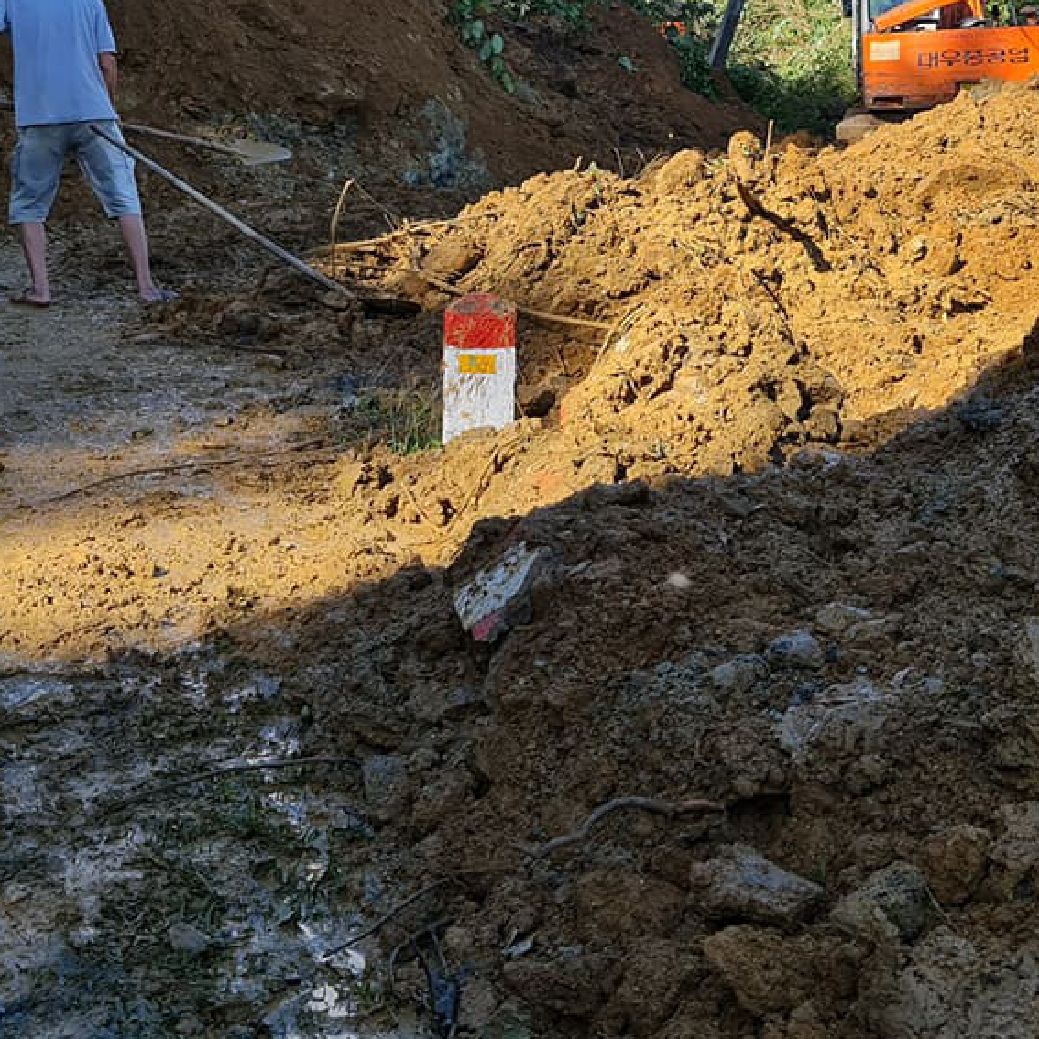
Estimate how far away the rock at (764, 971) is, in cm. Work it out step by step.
Opposite edges: (705, 959), (813, 959)
True span ≈ 17.1 cm
Apparent span = 813 - 705 = 108 px
Focal length ≈ 1460 px
Distance from the camera = focal length · true span / apparent span = 1460 · 17.1 / 108 = 231.2 cm
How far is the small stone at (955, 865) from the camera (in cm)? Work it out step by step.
Opposite edges: (957, 824), (957, 906)
True span ≈ 13.6 cm
Apparent span = 906 - 824 = 82 px
Distance from the camera = focal length · true span / apparent span = 1460 · 13.6 / 82 = 242.1 cm
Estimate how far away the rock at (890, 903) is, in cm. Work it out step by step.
Opposite edges: (830, 911), (937, 911)
True span ≈ 17.4 cm
Apparent span = 937 - 830 = 107 px
Distance from the camera = focal length · true span / apparent span = 1460 · 17.4 / 107 = 237.4 cm
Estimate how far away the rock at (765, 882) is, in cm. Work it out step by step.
Opposite edges: (699, 862), (805, 920)
True span ≈ 20.3 cm
Apparent span = √((805 - 699)² + (920 - 862)²) = 121 px
Distance from the camera = focal length · true span / apparent span = 1460 · 20.3 / 121 = 244.9 cm
